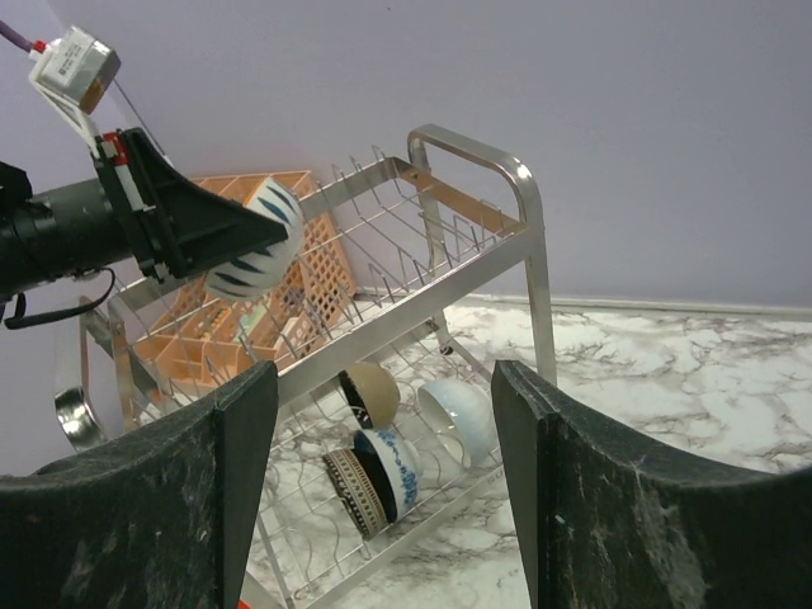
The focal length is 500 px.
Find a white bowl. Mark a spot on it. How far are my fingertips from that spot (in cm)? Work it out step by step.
Where the fingertips would meet: at (385, 368), depth ~ 14.9 cm
White bowl: at (399, 457), depth ~ 57.4 cm
Ahead = object depth - fingertip depth = 57.4 - 14.9 = 42.5 cm
Right of the fingertips ~ -0.4 cm
Down from the fingertips ~ 15.5 cm
Total distance = sqrt(ahead**2 + right**2 + down**2) = sqrt(42.5**2 + (-0.4)**2 + 15.5**2) = 45.2 cm
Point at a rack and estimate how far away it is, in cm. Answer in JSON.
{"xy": [387, 218], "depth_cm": 90.3}
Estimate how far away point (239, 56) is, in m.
0.777
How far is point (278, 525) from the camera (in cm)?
68.7
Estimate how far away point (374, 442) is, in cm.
58.1
